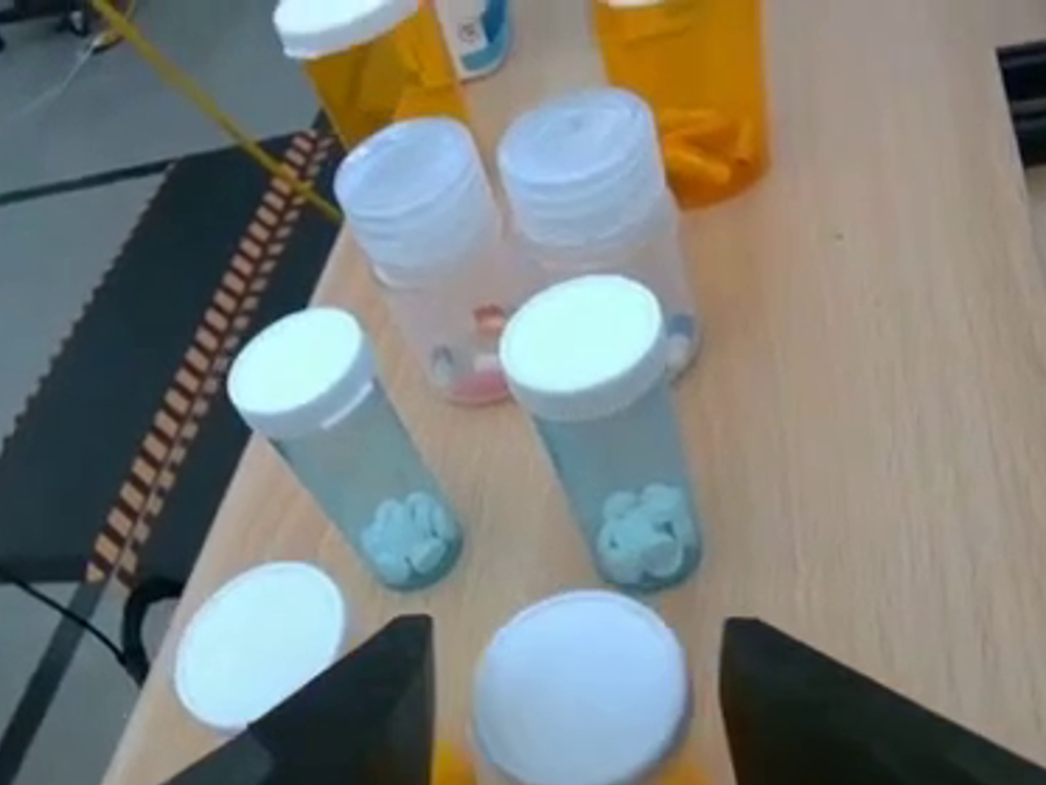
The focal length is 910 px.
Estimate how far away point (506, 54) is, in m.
0.33
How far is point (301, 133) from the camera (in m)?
2.48
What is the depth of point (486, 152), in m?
0.30
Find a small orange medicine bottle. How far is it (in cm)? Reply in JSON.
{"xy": [682, 46], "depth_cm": 21.5}
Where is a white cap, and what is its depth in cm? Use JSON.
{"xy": [265, 635], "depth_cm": 12.4}
